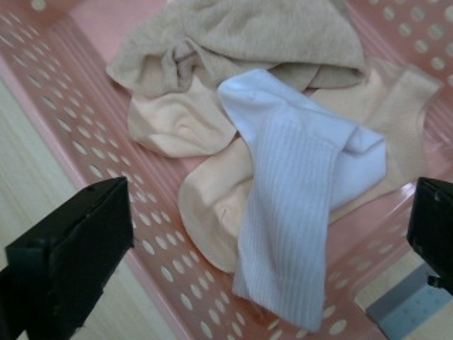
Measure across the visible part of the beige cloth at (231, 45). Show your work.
Physical size ≈ 16.1 cm
Endpoints: (120, 51), (359, 39)
Apparent size = sqrt((359 - 120)^2 + (51 - 39)^2) = 239 px
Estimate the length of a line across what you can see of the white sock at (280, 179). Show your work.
Physical size ≈ 12.5 cm
Endpoints: (234, 290), (313, 102)
Apparent size = sqrt((313 - 234)^2 + (290 - 102)^2) = 204 px
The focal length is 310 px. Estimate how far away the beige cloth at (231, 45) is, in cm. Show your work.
Distance = focal length * physical size / apparent size = 310 * 16.1 / 239 = 20.9 cm
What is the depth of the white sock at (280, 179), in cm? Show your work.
Distance = focal length * physical size / apparent size = 310 * 12.5 / 204 = 19.0 cm
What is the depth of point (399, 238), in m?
0.165
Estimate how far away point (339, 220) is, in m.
0.201
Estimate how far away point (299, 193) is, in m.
0.160
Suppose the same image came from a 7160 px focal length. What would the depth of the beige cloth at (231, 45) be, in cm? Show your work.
Distance = focal length * physical size / apparent size = 7160 * 16.1 / 239 = 482.3 cm
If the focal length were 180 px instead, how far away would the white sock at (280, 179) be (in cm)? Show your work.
Distance = focal length * physical size / apparent size = 180 * 12.5 / 204 = 11.0 cm
